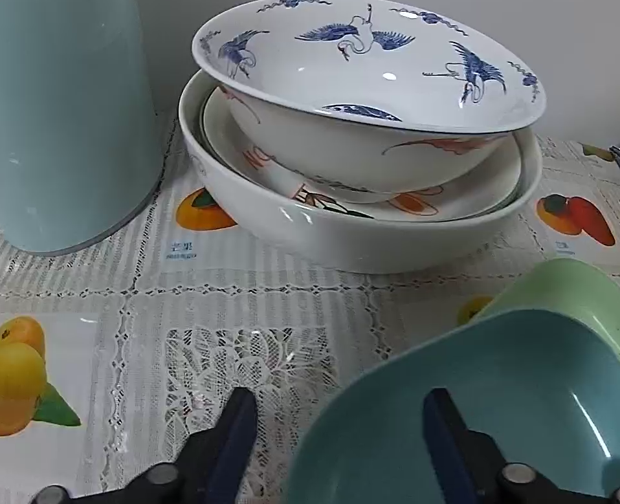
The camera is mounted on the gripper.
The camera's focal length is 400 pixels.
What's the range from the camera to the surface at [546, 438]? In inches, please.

about 4.6 inches

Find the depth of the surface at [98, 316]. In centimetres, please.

about 17.8 centimetres

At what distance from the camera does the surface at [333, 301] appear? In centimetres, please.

about 19.4 centimetres

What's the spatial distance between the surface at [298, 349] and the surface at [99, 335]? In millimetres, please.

about 97 millimetres

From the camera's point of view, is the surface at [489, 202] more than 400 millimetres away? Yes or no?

no

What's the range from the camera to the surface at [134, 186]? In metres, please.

about 0.217 metres

